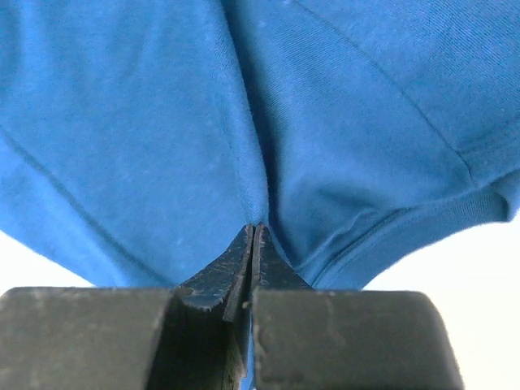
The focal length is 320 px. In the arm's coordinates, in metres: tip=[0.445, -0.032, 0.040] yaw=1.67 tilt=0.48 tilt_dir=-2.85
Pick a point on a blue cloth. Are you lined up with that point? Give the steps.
Blue cloth: at (253, 195)
Spot straight below the gripper: (260, 216)
Gap right in the picture ≈ -0.001 m
Gap up in the picture ≈ 0.016 m
Picture right, in the arm's axes = (cos(yaw), sin(yaw)) = (cos(1.67), sin(1.67)) = (-0.099, 0.995)
Picture up, in the arm's axes = (-sin(yaw), cos(yaw)) = (-0.995, -0.099)
Move = gap right * picture right + gap up * picture up = -0.001 * (-0.099, 0.995) + 0.016 * (-0.995, -0.099) = (-0.016, -0.003) m
New position = tip + move = (0.445, -0.032) + (-0.016, -0.003) = (0.429, -0.035) m
Distance to move = sqrt((-0.016)^2 + (-0.003)^2) = 0.016 m
Lined up (within 0.02 m)? 0.016 < 0.02, so yes
